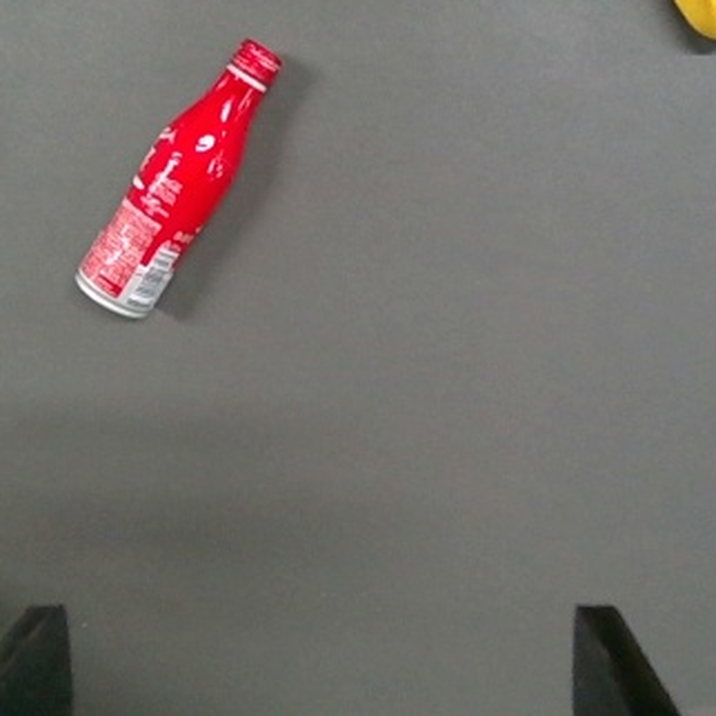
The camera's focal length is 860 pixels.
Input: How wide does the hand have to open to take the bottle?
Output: 5.2 cm.
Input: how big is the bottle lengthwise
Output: 18.7 cm.
